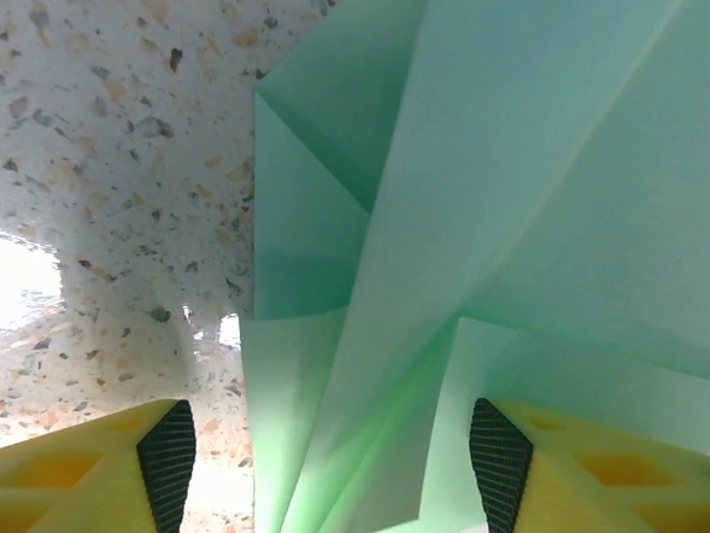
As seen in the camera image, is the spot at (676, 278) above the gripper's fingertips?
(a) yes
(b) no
a

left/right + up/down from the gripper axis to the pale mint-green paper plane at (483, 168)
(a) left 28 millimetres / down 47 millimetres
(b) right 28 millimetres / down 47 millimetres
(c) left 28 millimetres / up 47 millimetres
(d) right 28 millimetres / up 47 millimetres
d

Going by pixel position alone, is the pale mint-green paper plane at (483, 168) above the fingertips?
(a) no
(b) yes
b

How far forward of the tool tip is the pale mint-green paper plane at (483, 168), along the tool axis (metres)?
0.017 metres

